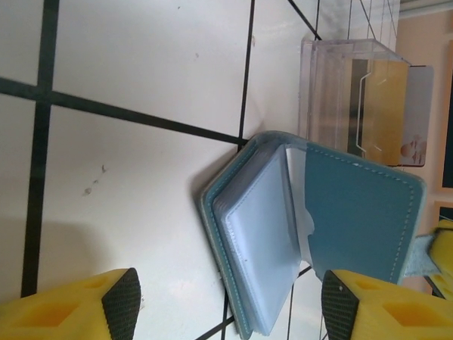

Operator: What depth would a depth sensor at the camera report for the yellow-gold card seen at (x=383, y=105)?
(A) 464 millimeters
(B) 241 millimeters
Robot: B
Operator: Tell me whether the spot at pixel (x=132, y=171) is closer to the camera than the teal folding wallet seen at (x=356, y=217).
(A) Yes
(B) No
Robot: A
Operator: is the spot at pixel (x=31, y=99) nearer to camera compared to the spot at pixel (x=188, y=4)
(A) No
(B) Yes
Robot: B
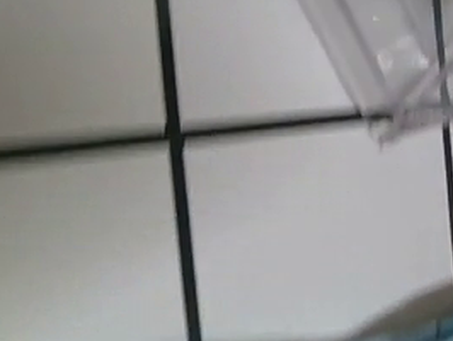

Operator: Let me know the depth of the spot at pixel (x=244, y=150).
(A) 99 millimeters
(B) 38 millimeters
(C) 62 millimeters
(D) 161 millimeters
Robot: D
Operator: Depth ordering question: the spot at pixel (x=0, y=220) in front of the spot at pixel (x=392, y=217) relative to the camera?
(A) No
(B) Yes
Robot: B
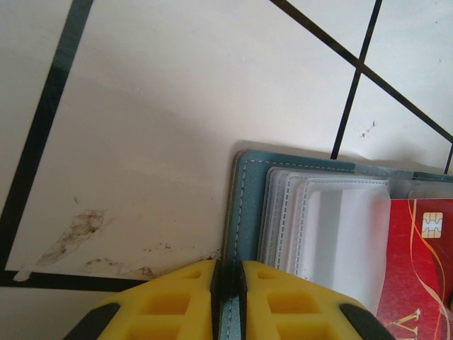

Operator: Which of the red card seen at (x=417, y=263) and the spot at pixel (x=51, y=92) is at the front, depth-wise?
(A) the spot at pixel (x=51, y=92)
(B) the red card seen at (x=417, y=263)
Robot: A
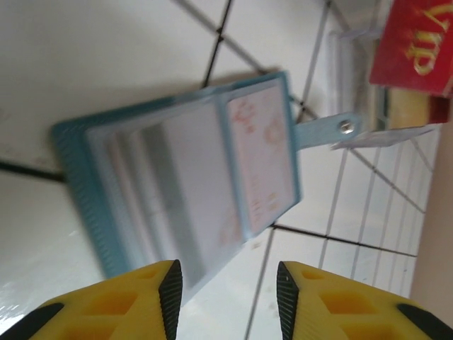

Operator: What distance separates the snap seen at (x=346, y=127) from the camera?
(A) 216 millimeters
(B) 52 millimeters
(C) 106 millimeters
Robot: A
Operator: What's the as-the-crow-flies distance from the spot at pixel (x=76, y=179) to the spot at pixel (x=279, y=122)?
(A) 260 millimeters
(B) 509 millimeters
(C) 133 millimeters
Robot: C
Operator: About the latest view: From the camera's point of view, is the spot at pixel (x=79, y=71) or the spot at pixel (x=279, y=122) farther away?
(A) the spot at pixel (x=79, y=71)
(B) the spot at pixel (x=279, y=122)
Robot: B
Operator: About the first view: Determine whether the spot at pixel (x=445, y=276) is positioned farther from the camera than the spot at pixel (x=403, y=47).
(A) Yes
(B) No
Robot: B
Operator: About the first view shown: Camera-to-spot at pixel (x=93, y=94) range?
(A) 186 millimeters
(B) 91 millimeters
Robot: B
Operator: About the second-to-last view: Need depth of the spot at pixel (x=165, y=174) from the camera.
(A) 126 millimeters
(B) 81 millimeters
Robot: B
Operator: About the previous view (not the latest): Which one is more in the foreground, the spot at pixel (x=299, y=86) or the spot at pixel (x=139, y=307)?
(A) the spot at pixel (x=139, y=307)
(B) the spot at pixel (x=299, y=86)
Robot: A
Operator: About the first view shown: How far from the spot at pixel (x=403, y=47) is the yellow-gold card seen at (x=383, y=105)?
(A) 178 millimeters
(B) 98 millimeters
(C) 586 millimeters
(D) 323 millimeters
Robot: C
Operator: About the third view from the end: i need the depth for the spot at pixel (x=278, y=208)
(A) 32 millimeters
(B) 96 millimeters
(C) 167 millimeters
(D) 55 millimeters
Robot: C
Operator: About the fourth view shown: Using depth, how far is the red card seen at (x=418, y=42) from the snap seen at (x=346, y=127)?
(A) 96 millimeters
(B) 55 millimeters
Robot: A
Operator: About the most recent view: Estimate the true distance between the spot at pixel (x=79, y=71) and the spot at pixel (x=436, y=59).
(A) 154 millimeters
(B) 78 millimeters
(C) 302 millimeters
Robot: A
